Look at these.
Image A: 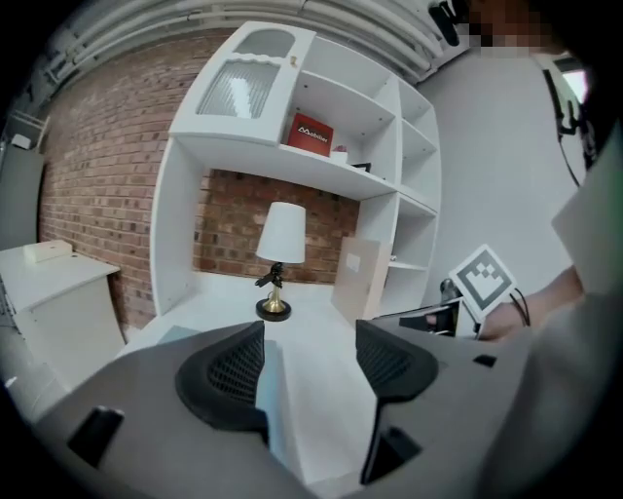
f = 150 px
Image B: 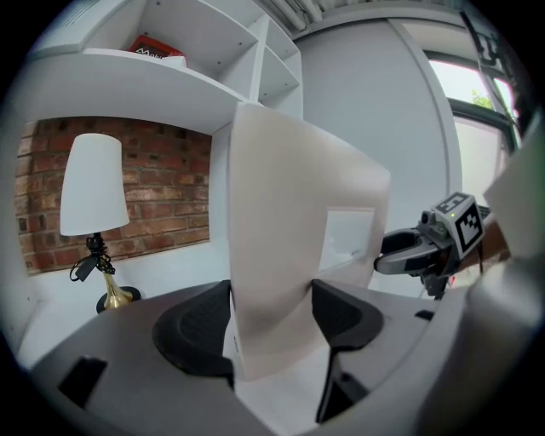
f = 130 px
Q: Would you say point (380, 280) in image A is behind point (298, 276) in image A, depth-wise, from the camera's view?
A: No.
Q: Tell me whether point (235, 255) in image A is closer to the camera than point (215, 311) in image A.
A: No.
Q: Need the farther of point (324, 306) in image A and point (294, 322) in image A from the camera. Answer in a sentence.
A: Seen from the camera, of point (324, 306) in image A and point (294, 322) in image A the further one is point (324, 306) in image A.
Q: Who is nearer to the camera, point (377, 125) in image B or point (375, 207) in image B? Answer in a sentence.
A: Weighing point (377, 125) in image B against point (375, 207) in image B for camera distance, the nearer is point (375, 207) in image B.
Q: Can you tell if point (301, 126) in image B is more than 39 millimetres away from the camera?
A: Yes.
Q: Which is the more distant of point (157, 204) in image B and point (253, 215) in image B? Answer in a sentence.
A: Comparing point (157, 204) in image B with point (253, 215) in image B, the object at greater depth is point (157, 204) in image B.
